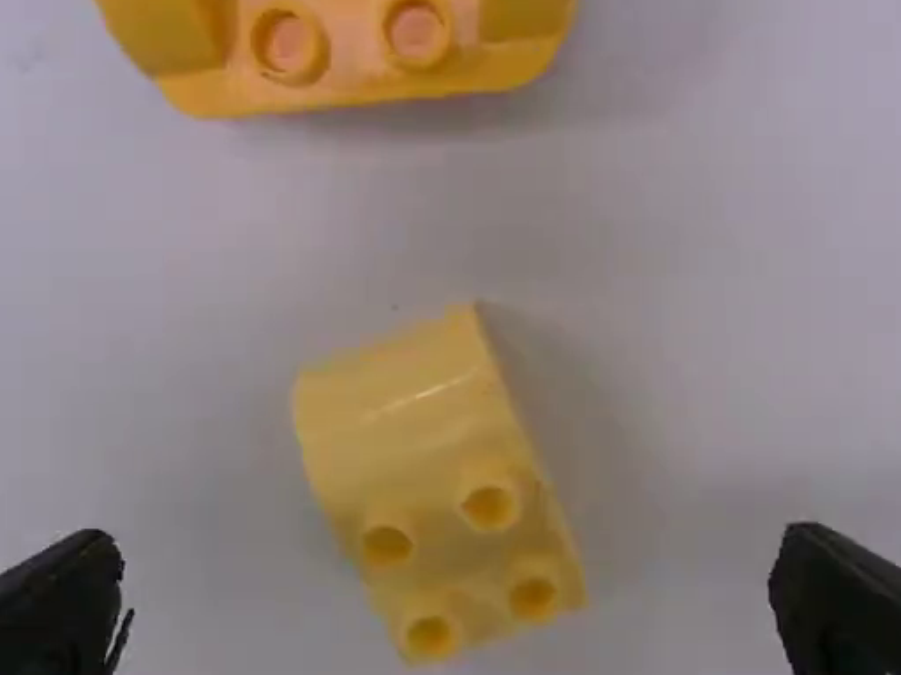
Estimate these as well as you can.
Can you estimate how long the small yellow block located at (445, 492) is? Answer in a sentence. The actual length of the small yellow block located at (445, 492) is close to 48 mm.
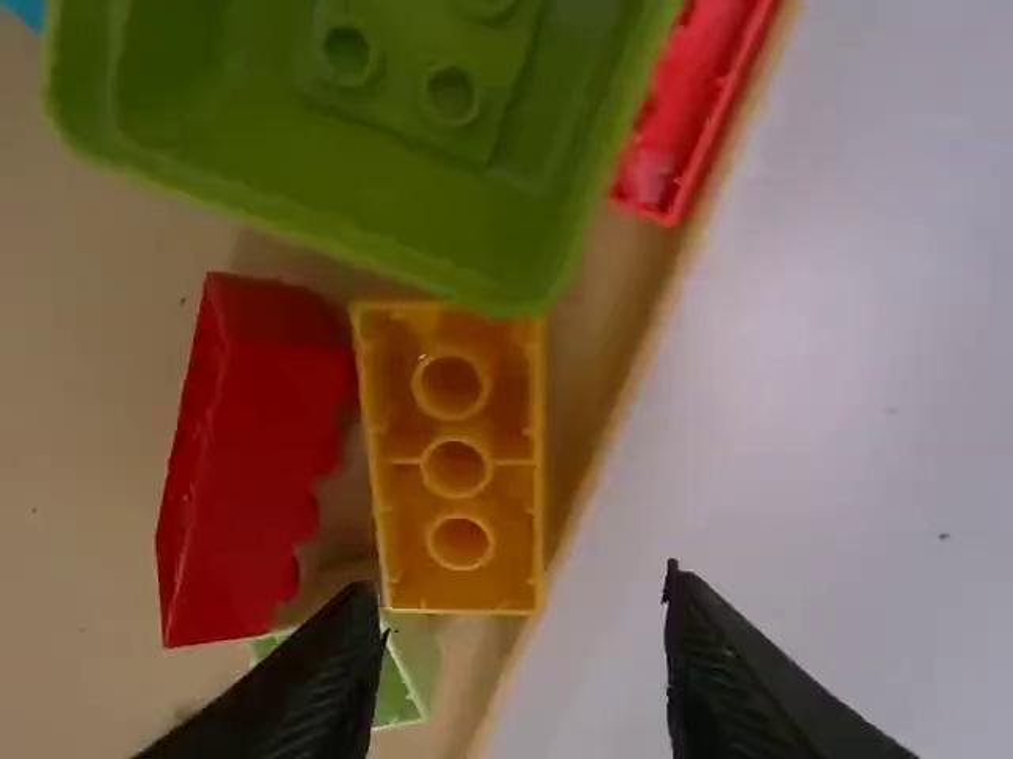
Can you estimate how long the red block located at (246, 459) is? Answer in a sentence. The actual length of the red block located at (246, 459) is close to 70 mm.
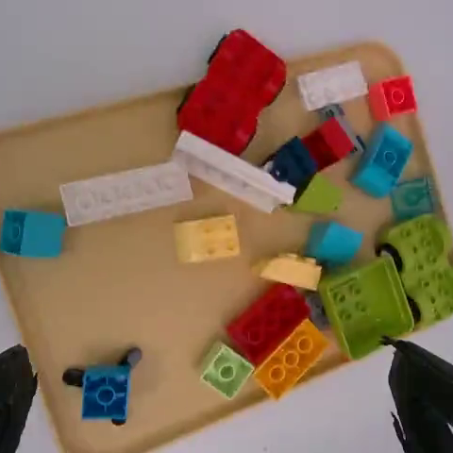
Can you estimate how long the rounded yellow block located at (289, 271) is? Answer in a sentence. The actual length of the rounded yellow block located at (289, 271) is close to 47 mm.
